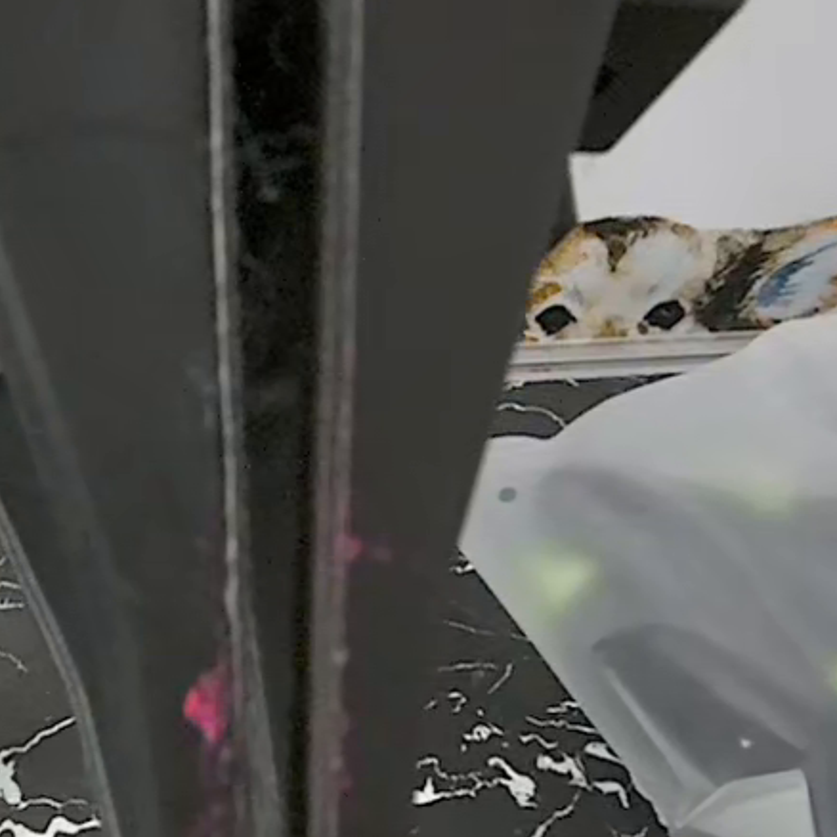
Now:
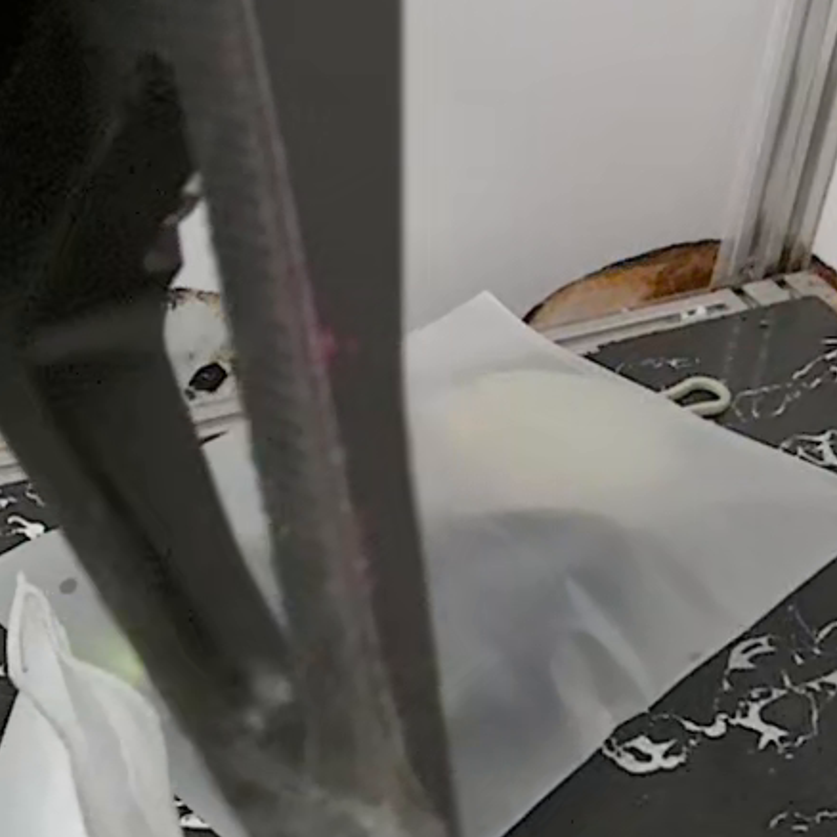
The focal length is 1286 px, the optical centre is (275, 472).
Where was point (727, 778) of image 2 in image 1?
out of view
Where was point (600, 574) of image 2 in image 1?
out of view
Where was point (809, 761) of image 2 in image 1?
out of view
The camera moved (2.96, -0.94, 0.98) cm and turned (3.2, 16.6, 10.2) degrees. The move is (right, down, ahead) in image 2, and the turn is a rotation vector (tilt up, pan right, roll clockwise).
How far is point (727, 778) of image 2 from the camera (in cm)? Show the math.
Same point in image 1: out of view, so can't triangulate
Depth by eye ≈ 50.0 cm
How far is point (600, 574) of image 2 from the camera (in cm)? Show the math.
Same point in image 1: out of view, so can't triangulate
Depth by eye ≈ 52.8 cm
